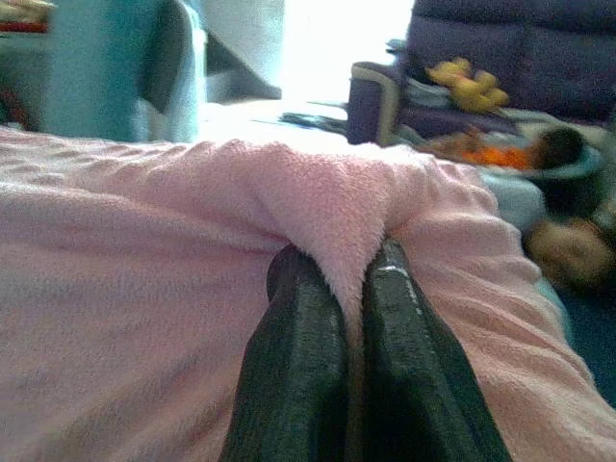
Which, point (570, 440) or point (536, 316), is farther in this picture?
point (536, 316)

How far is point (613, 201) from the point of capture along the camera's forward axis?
93.7 centimetres

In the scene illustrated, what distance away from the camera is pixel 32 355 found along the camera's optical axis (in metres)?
0.092

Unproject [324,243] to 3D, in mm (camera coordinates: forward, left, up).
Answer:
(72, -3, -3)

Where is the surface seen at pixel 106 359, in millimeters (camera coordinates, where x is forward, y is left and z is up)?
(91, 47, -30)

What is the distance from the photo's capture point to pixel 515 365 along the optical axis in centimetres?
9.3

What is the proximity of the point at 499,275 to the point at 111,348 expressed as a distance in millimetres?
116

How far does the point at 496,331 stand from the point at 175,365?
8.2 cm

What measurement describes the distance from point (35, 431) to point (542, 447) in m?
0.103

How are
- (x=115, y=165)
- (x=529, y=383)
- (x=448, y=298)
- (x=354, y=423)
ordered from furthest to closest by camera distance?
(x=115, y=165)
(x=448, y=298)
(x=529, y=383)
(x=354, y=423)

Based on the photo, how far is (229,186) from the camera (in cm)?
9.9

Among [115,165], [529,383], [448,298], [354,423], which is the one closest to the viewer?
[354,423]

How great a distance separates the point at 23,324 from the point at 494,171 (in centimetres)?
117.3

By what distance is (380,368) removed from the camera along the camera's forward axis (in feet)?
0.194

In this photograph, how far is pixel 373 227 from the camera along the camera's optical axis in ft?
0.257

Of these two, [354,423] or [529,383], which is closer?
[354,423]

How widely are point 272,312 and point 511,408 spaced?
0.187 ft

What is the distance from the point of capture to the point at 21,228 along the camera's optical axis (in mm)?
109

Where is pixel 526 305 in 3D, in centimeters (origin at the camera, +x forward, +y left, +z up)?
(11.5, -6.5, -2.2)

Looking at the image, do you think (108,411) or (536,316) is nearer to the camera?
(108,411)

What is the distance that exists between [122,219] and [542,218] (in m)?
0.937

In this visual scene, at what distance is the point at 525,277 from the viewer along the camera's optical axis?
5.30 inches

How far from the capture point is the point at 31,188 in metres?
0.114
